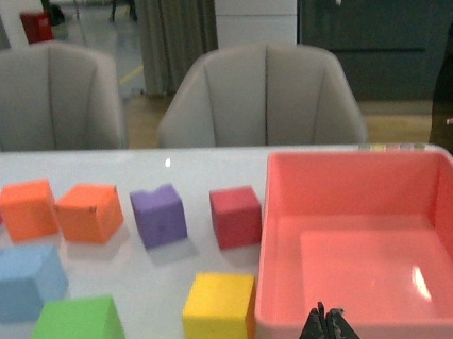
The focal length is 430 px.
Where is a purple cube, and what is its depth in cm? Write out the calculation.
Location: (158, 209)
Edge pixels: (154, 191), (166, 243)
Apparent span = √((166 − 154)² + (243 − 191)²) = 53 px
Real span ≈ 7.2 cm
Depth = focal length × real span / apparent span = 430 × 7.2 / 53 = 58.4 cm
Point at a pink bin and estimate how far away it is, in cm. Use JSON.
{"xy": [390, 238], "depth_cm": 58.3}
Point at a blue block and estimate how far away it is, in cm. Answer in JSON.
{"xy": [23, 276], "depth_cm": 42.9}
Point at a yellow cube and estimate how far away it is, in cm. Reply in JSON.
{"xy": [217, 316], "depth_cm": 38.0}
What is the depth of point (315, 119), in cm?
102.1
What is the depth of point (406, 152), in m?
0.574
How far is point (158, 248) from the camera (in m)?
0.581
